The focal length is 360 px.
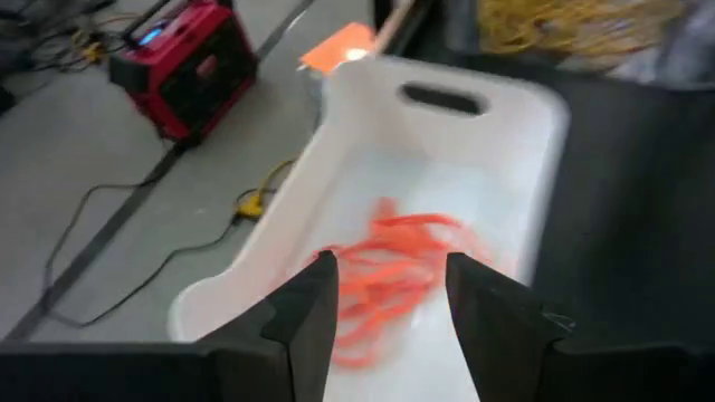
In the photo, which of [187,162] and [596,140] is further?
[187,162]

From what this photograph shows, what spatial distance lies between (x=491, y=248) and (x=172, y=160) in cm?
152.6

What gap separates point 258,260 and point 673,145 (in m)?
0.298

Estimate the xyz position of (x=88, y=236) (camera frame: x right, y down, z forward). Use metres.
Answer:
(-1.017, 0.117, 1.340)

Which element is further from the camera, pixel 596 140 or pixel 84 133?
pixel 84 133

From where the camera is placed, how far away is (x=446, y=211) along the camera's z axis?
0.247 metres

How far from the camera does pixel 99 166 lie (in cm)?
151.6

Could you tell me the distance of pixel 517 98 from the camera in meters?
0.200

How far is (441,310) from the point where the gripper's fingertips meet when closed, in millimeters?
122

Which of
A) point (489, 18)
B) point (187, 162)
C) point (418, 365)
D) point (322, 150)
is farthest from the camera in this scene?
point (187, 162)

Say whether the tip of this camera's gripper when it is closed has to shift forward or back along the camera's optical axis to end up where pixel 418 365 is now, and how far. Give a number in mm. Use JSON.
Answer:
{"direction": "forward", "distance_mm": 94}

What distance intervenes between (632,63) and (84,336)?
1492 millimetres

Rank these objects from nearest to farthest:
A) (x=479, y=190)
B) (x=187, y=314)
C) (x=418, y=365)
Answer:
(x=187, y=314) < (x=418, y=365) < (x=479, y=190)

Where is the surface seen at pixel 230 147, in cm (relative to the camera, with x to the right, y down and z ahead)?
(-52.9, -23.2, 147.1)

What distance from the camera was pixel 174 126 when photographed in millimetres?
1370

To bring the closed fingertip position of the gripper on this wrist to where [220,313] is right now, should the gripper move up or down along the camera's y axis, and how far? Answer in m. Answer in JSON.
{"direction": "down", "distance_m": 0.032}

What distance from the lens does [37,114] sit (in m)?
1.752

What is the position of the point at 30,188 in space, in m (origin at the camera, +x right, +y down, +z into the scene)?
(-1.385, -0.070, 1.503)

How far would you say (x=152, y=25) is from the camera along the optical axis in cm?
127.3

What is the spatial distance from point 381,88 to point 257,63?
1.588 meters

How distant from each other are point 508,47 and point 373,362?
0.294 m

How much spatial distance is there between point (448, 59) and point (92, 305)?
138.3cm

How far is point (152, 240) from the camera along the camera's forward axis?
1294mm

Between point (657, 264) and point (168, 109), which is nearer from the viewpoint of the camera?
point (657, 264)

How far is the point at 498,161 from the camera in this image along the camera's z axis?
0.241 meters

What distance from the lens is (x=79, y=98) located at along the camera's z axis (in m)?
1.770

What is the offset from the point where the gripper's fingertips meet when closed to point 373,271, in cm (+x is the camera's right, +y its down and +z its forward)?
(-0.2, 2.4, 12.1)
